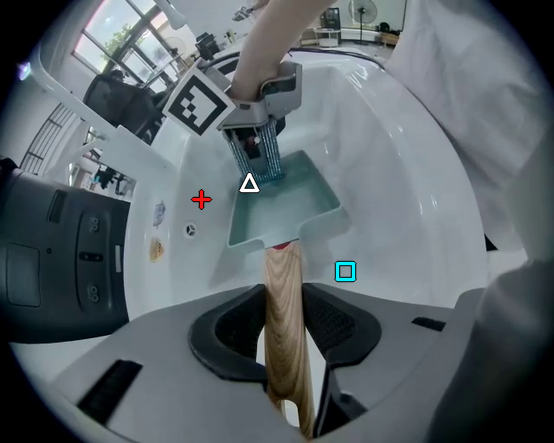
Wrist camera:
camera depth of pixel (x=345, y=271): 181 millimetres
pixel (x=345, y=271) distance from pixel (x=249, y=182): 237 millimetres
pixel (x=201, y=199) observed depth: 207 millimetres
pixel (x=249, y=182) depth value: 256 millimetres
